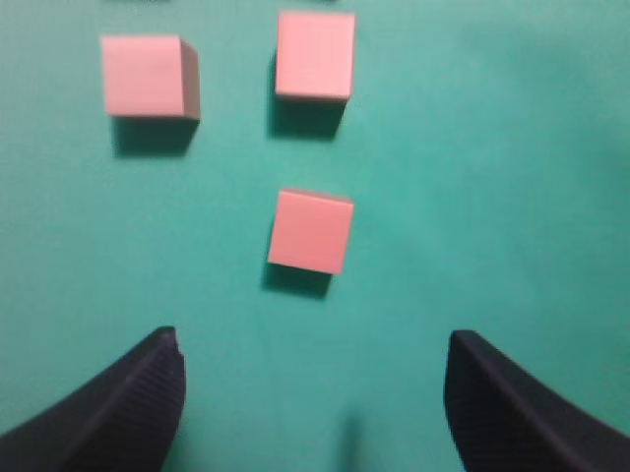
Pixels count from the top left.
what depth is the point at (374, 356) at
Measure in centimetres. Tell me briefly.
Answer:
22.9 cm or so.
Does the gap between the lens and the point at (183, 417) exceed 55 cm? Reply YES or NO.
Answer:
NO
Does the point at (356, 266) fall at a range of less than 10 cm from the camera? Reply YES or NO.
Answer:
NO
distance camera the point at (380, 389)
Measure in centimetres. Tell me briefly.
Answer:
It's about 23.1 cm away.
